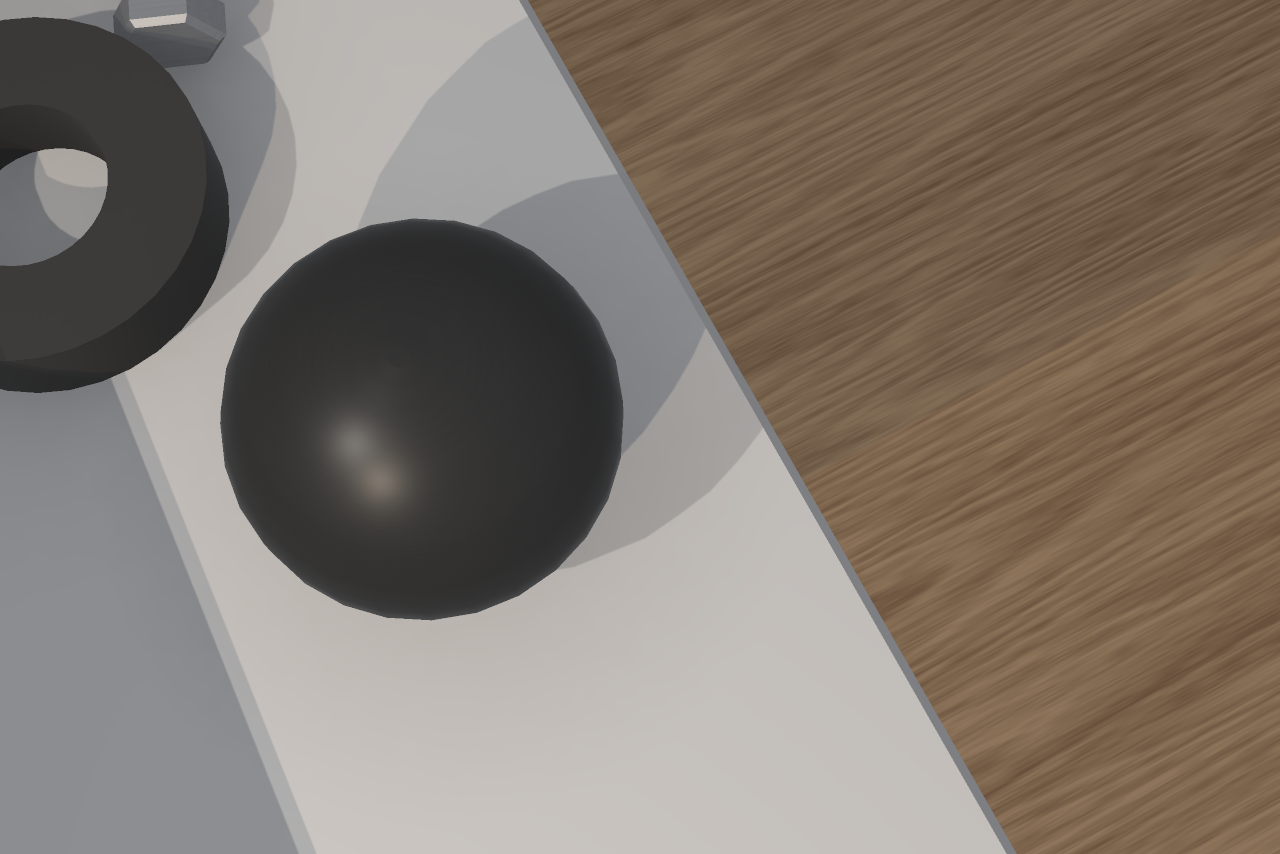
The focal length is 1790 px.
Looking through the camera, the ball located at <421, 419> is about 0.27 m away.
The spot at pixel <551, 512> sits 0.28 m from the camera.
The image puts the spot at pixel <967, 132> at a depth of 1.35 m.
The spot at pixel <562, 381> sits 0.28 m from the camera.
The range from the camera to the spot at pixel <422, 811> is 0.31 m.
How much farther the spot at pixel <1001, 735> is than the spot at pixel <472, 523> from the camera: 0.95 m.
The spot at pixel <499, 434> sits 0.27 m from the camera.
